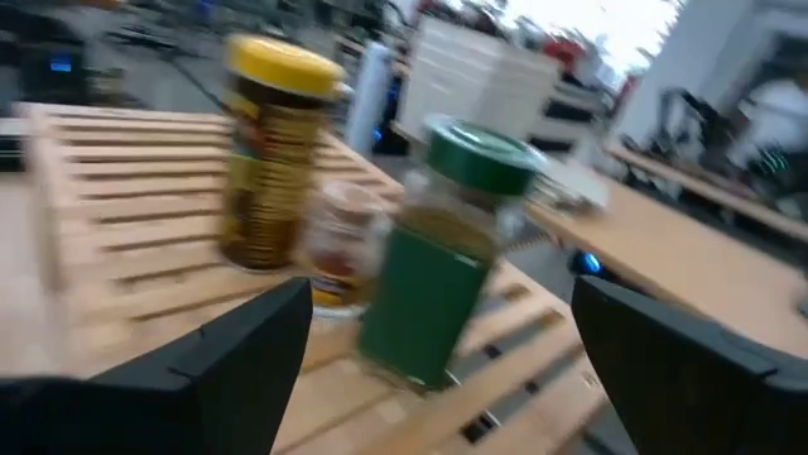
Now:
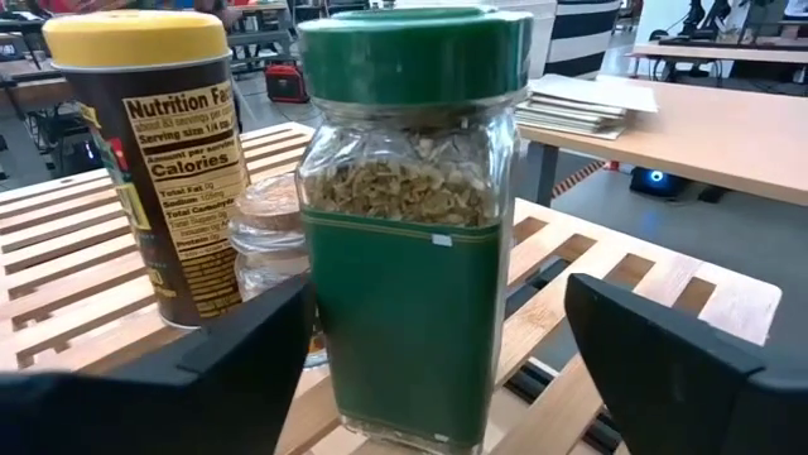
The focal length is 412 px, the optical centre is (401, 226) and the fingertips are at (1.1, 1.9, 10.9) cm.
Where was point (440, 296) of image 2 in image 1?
[447, 290]
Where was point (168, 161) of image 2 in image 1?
[278, 149]
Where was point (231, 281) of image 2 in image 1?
[282, 242]
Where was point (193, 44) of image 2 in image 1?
[321, 87]
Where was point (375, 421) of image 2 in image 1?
[377, 360]
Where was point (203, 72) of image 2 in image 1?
[318, 102]
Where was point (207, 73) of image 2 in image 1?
[322, 103]
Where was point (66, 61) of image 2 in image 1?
[251, 72]
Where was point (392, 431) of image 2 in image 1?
[383, 369]
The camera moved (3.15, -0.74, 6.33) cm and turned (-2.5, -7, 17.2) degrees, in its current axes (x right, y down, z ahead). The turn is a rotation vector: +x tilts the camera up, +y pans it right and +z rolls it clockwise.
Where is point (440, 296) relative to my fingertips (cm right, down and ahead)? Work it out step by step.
Same point in image 1: (447, 290)
Lens distortion: small
With the camera's turn undone = (447, 290) rotated by (2.5, 7, -17.2) degrees = (512, 249)
Disparity in x = 512 - 440 = 72 px
Pixels from centre = 512 - 401 = 111 px
Depth = (focal length * move right - pixels from centre * move ahead) / disparity = (412 * 3.15 - 111 * 6.33) / 72 = (1297.8 - 702.63) / 72 = 595.17 / 72 = 8.3 cm
Right of the camera = (x - centre x) * depth / focal length = (440 - 401) * 8.3 / 412 = 0.8 cm
Down from the camera = (y - centre y) * depth / focal length = (296 - 226) * 8.3 / 412 = 1.4 cm
From the fingertips = (right, down, depth) - fingertips = (0.8, 1.4, 8.3) - (1.1, 1.9, 10.9) = (-0.3, -0.5, -2.6) cm
If I closed now, would that point be between the fingertips? maybe
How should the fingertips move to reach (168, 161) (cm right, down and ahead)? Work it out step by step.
Same point in image 1: (278, 149)
Lens distortion: small
With the camera's turn undone = (278, 149) rotated by (2.5, 7, -17.2) degrees = (311, 165)
Disparity in x = 311 - 168 = 143 px
Pixels from centre = 311 - 401 = -90 px
Depth = (focal length * move right - pixels from centre * move ahead) / disparity = (412 * 3.15 - (-90) * 6.33) / 143 = (1297.8 - (-569.7)) / 143 = 1867.5 / 143 = 13.1 cm
Right of the camera = (x - centre x) * depth / focal length = (168 - 401) * 13.1 / 412 = -7.4 cm
Down from the camera = (y - centre y) * depth / focal length = (161 - 226) * 13.1 / 412 = -2.1 cm
From the fingertips = (right, down, depth) - fingertips = (-7.4, -2.1, 13.1) - (1.1, 1.9, 10.9) = (-8.5, -4.0, 2.2) cm
If I closed now, would that point be between the fingertips? no
